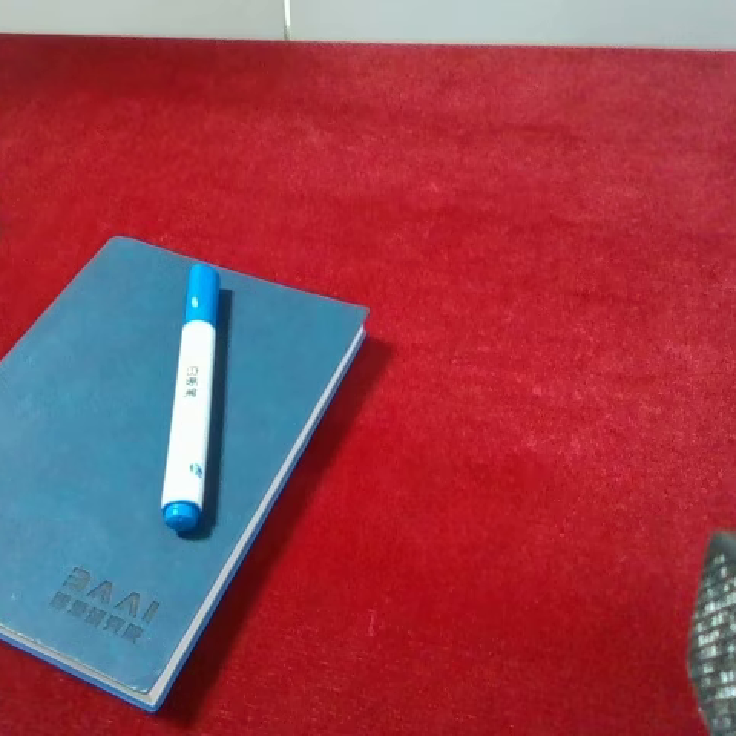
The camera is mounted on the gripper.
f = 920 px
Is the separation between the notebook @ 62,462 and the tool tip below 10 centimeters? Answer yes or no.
no

